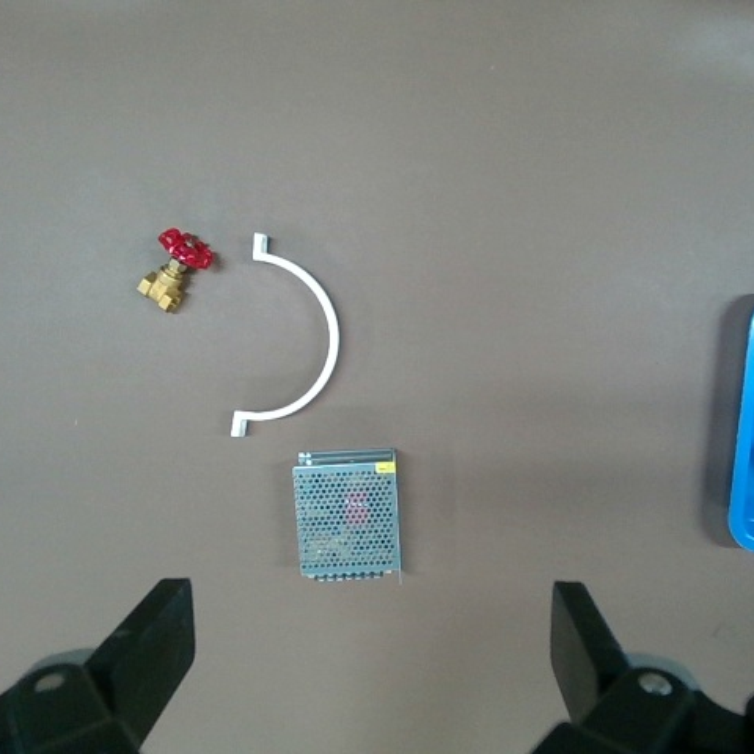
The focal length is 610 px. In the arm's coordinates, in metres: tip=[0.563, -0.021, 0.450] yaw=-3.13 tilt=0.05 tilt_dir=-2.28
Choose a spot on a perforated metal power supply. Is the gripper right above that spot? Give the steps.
Perforated metal power supply: pixel (344, 487)
Spot straight below the gripper: (387, 421)
Gap right in the picture ≈ -0.042 m
Gap up in the picture ≈ -0.059 m
Picture right, in the arm's axes = (cos(yaw), sin(yaw)) = (cos(-3.13), sin(-3.13)) = (-1.000, -0.012)
Picture up, in the arm's axes = (-sin(yaw), cos(yaw)) = (0.012, -1.000)
Move = gap right · picture right + gap up · picture up = -0.042 · (-1.000, -0.012) + (-0.059) · (0.012, -1.000) = (0.041, 0.060) m
Goal = tip + move = (0.563, -0.021) + (0.041, 0.060) = (0.604, 0.039) m
Length of the move = √(0.041² + 0.060²) = 0.073 m
Lined up (within 0.02 m)? 0.073 ≥ 0.02, so no
